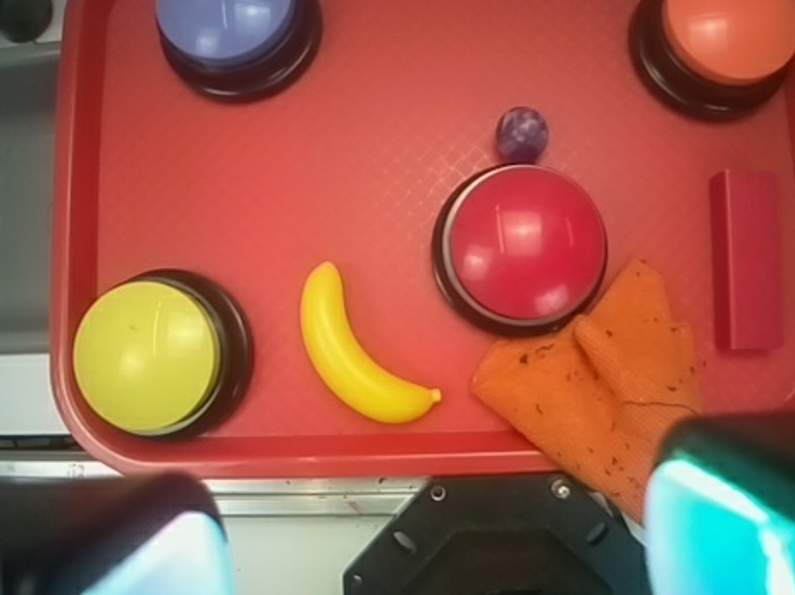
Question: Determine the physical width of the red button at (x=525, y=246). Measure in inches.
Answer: approx. 3.2 inches

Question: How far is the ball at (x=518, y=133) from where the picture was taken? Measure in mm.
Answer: approx. 271 millimetres

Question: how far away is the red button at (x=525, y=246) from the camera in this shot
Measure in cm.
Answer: approx. 26.3 centimetres

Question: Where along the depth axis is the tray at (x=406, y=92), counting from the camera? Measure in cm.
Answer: approx. 29.8 centimetres

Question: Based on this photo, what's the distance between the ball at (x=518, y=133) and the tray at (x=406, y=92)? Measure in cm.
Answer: approx. 6.9 centimetres

